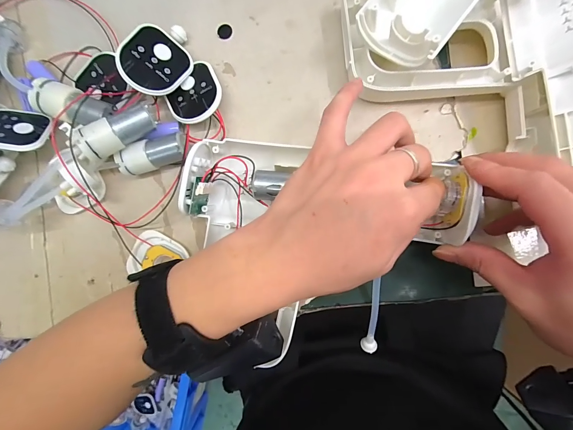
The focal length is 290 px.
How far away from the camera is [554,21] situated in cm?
20.6

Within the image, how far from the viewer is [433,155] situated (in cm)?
24.8

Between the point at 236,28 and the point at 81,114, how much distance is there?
151mm

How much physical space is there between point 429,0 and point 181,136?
22.2cm

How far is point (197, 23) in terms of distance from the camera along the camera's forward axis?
0.265 m

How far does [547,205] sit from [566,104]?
10.4 cm

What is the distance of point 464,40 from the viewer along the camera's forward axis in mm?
244

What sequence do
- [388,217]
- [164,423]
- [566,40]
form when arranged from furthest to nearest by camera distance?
[164,423], [566,40], [388,217]

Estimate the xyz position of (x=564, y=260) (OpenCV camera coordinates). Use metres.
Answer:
(0.142, 0.023, 0.148)

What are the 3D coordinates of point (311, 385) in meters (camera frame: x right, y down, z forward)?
(0.025, 0.170, 0.290)

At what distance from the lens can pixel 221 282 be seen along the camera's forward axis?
158mm

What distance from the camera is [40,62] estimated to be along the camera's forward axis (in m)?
0.269

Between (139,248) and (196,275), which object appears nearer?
(196,275)

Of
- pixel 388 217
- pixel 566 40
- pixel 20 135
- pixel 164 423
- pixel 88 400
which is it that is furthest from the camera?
pixel 164 423

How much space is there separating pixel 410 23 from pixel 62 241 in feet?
1.178

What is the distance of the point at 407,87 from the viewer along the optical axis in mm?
237

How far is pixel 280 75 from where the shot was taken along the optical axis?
25.9 cm

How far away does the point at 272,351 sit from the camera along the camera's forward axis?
203 millimetres

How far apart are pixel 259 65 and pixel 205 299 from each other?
20.7 centimetres

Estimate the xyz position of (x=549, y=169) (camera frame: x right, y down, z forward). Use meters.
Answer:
(0.150, -0.026, 0.166)

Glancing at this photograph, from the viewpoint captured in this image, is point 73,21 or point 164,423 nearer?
point 73,21

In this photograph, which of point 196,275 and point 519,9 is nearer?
point 196,275

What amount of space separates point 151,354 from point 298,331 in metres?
0.204
